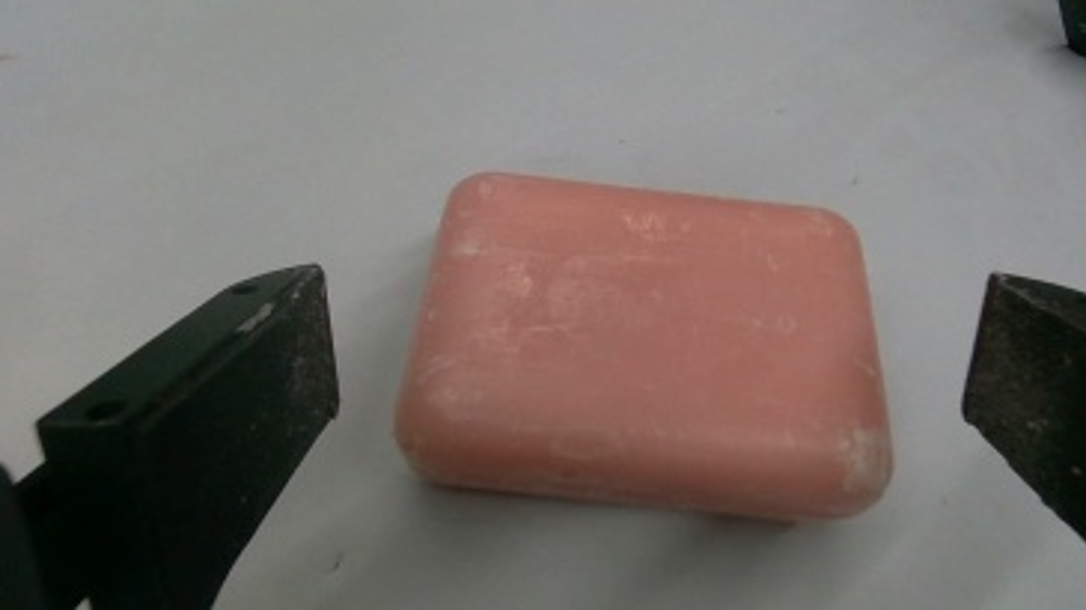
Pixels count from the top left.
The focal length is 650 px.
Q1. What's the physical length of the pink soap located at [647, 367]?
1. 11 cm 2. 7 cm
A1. 2

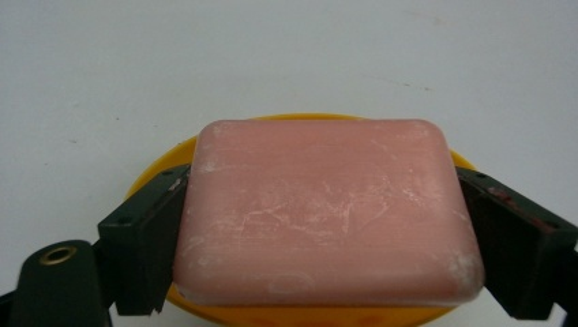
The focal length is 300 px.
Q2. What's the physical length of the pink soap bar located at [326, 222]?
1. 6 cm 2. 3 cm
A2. 1

